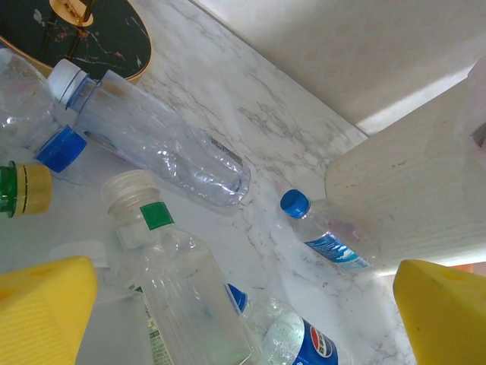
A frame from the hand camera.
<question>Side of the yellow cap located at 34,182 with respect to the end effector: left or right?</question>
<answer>left</answer>
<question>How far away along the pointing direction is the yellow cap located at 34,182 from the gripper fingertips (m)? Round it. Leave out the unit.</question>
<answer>0.07</answer>
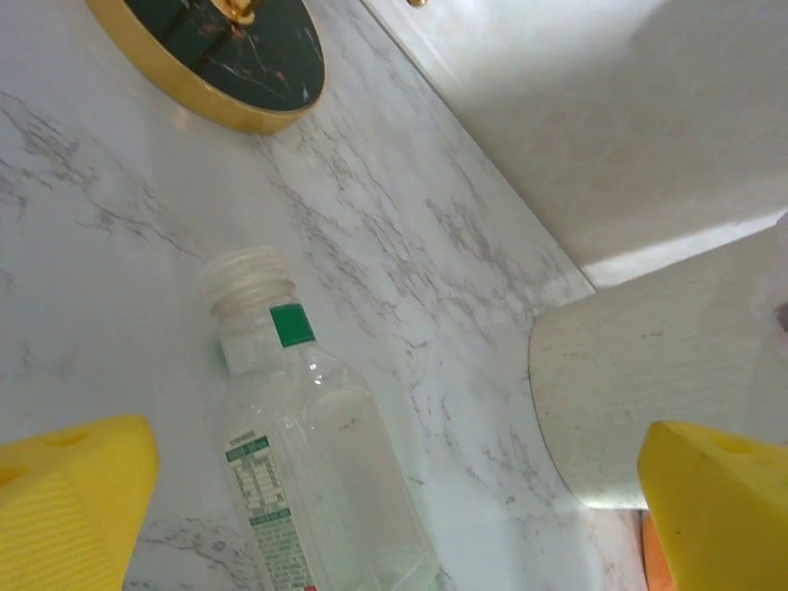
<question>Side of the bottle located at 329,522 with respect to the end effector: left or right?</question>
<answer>left</answer>
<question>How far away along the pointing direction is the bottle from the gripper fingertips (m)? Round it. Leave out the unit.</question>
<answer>0.05</answer>
